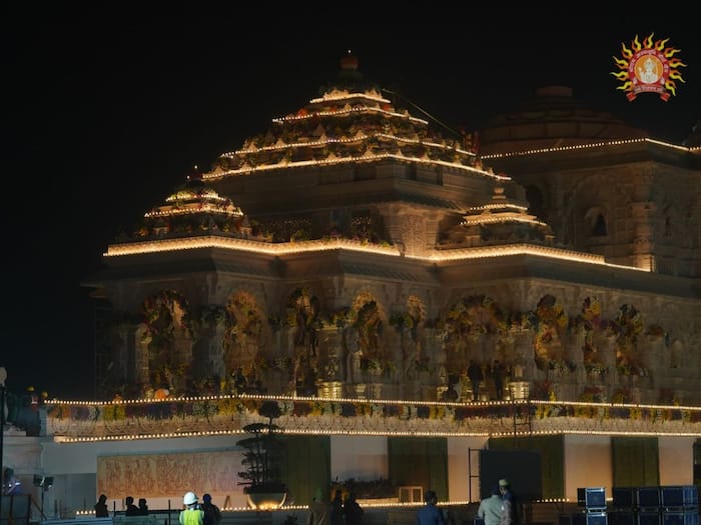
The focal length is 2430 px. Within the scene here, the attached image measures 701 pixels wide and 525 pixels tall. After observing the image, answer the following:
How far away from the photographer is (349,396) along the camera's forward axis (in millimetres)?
73062

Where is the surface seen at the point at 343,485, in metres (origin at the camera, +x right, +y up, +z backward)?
(-0.18, -6.13, -66.62)

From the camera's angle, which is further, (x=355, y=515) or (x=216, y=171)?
(x=216, y=171)

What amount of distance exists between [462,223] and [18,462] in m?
19.6

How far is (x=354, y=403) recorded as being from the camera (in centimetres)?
6912

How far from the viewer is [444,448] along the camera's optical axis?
237 feet

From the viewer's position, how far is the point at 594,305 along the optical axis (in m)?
79.7

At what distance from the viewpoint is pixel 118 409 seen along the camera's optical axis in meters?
67.6

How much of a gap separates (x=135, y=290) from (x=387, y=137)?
383 inches

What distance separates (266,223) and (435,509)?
31342 mm

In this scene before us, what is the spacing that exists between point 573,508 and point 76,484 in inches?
540

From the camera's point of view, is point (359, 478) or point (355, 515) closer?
point (355, 515)

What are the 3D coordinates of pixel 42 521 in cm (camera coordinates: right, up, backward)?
(-681, -573, -5362)

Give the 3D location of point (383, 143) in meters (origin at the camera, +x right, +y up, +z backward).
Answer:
(1.03, 3.77, -76.75)

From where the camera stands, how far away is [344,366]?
73.6 metres

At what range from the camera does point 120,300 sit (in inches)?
2913

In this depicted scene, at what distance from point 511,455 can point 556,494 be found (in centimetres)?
1175

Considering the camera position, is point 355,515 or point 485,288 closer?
point 355,515

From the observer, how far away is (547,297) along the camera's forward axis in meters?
77.7

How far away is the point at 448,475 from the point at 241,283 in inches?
334

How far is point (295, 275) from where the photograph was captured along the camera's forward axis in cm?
7406
